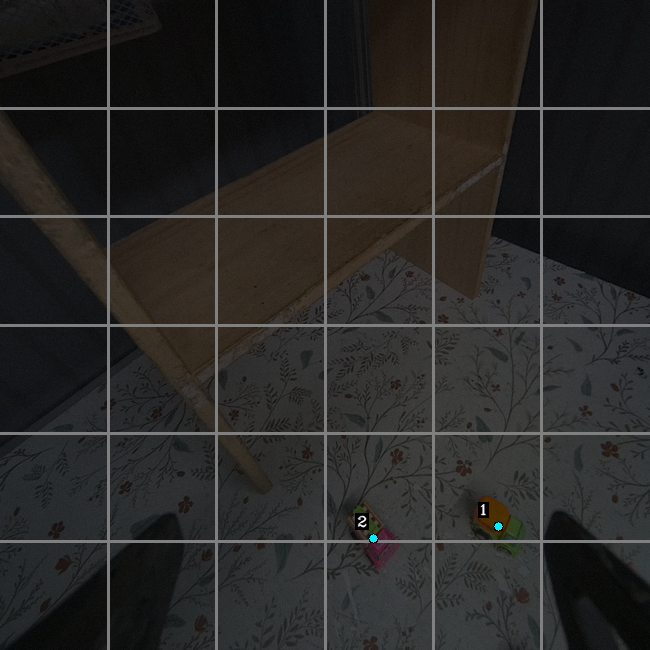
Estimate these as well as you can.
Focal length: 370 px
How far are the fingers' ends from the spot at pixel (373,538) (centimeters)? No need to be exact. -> My estimate: 29 cm.
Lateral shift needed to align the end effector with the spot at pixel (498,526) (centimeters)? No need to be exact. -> Around 13 cm right.
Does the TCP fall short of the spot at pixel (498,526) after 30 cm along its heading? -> No.
